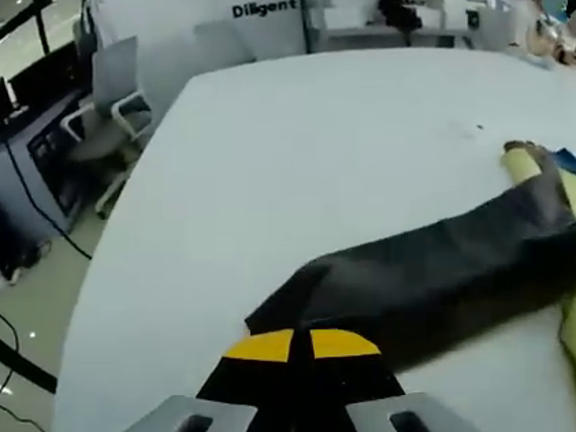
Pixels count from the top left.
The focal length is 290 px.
The camera is separated from the grey sleeve at 431,280 by 15.1 cm.
Between the surface at 282,257 and the white bench at 308,142, the one more in the foreground is the surface at 282,257.
The estimated distance from the white bench at 308,142 to the surface at 437,394 is 29.4 cm.
Of the surface at 192,15 and the surface at 89,44, nearest the camera position is the surface at 89,44.
Of the surface at 116,142 and the surface at 437,394, the camera is farther from the surface at 116,142.
The z-distance from the camera to the surface at 205,25 is 136.6 cm.
The range from the camera to the surface at 513,193 is 19.6 cm.
Straight-line distance, the surface at 116,142 to the grey sleeve at 431,280: 154.7 cm.
